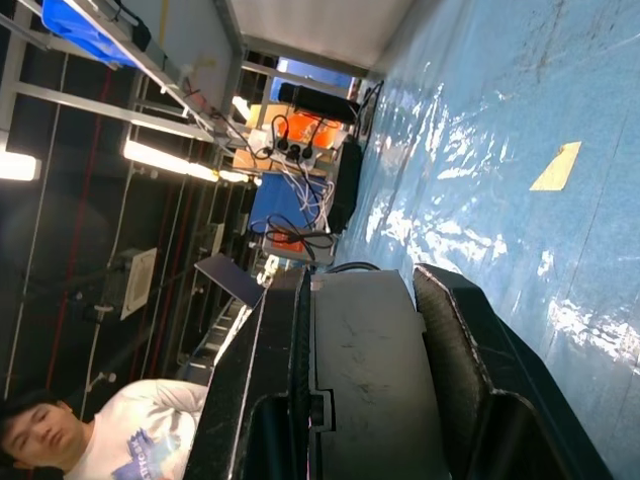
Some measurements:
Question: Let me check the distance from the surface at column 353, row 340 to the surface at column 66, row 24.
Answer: approximately 0.643 metres

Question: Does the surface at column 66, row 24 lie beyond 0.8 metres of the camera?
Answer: nope

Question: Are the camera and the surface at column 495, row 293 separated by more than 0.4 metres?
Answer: nope

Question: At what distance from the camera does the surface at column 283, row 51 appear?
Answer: approximately 1.081 metres

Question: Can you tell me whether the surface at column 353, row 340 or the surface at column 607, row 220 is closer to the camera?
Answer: the surface at column 353, row 340

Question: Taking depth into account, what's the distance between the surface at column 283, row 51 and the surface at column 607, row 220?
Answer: approximately 1.077 metres

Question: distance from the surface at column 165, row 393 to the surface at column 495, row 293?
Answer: approximately 1.297 metres

